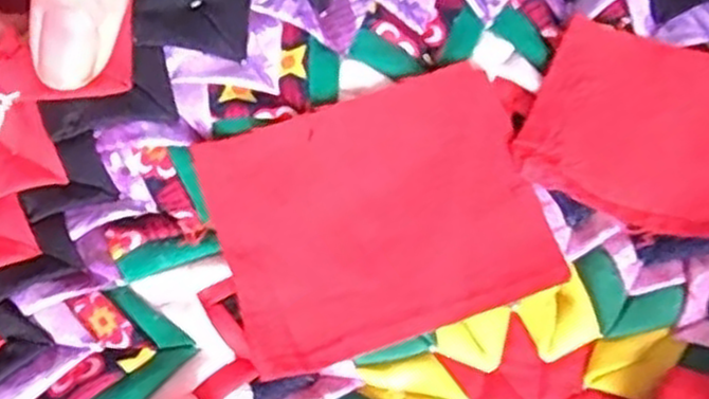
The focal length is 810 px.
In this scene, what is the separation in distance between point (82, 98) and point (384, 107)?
0.231 feet

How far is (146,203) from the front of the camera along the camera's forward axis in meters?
0.180

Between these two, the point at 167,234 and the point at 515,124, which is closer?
the point at 167,234

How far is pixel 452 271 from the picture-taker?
0.183m

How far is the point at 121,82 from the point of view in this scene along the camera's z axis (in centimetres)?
18.2

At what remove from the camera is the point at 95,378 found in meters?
0.166

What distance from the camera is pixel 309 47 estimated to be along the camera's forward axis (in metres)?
0.191

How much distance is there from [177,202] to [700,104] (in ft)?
0.403

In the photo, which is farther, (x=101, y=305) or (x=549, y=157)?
(x=549, y=157)

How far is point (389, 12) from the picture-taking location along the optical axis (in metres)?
0.198

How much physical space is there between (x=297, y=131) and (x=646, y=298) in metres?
0.084

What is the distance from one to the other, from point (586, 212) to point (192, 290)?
90 mm

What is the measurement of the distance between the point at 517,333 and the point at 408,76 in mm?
63

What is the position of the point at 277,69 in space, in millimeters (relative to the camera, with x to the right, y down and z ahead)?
(-18, -30, 189)

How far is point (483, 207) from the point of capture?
0.615 ft

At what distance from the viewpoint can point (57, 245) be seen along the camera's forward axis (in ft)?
0.576

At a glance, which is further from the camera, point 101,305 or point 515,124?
point 515,124

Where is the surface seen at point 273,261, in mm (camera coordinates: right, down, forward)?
(-18, 14, 177)

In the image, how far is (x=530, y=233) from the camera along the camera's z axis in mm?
188

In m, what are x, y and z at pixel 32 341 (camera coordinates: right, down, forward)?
(-0.070, 0.031, 0.168)

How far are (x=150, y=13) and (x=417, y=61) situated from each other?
64mm
